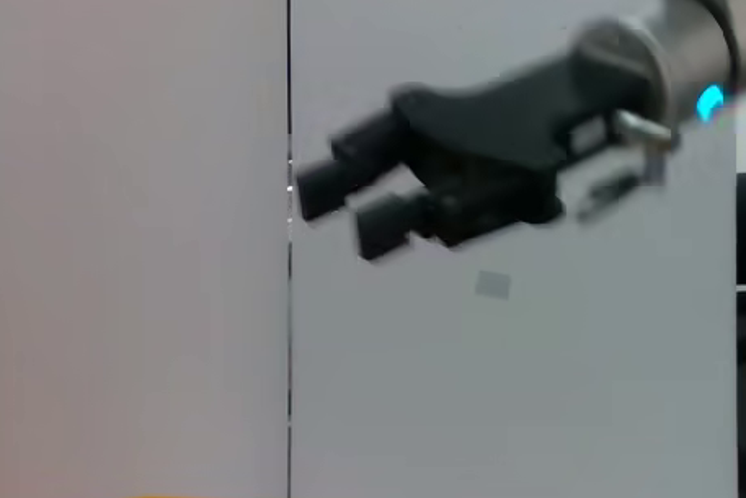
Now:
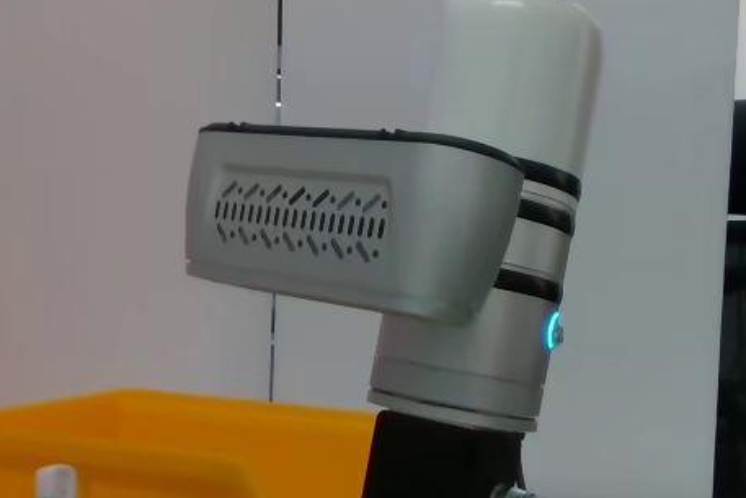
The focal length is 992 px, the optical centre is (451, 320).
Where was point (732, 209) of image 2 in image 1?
[740, 280]
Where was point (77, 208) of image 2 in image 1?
[95, 317]
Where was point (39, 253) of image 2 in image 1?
[59, 364]
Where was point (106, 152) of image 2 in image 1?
[123, 261]
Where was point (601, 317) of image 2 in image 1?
[616, 401]
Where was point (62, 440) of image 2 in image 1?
out of view
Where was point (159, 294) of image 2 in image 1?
[176, 396]
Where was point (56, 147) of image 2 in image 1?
[74, 260]
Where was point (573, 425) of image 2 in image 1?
out of view
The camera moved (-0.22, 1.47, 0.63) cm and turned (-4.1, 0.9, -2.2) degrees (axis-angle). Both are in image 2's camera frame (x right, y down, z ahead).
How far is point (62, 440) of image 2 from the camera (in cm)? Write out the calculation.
Match in image 1: out of view, so can't triangulate
Depth by eye ≈ 45.5 cm
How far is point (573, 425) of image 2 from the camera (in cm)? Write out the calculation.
Match in image 1: out of view, so can't triangulate
Depth by eye ≈ 84.6 cm
